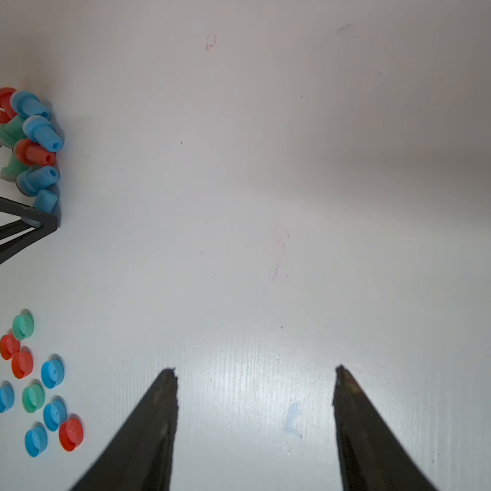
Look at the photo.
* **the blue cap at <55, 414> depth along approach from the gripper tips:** 13 centimetres
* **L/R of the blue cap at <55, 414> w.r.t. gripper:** left
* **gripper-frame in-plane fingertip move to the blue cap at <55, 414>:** left by 21 centimetres; down by 22 centimetres
